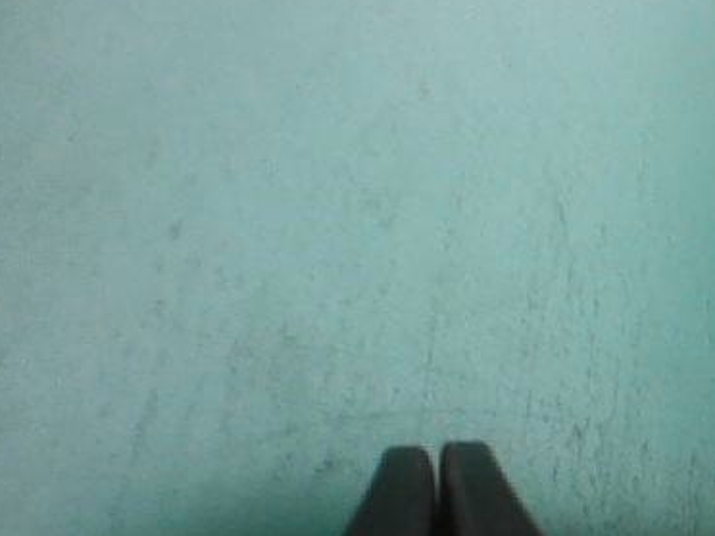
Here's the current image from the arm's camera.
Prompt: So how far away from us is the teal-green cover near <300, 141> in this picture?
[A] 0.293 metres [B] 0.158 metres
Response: A

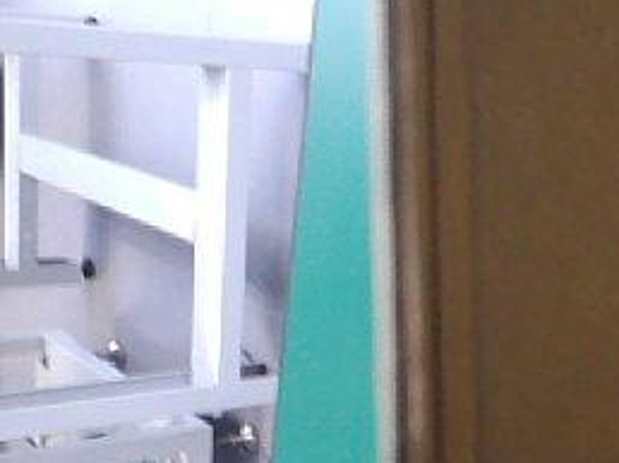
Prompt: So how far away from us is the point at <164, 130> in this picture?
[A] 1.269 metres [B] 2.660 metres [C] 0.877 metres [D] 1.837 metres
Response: D

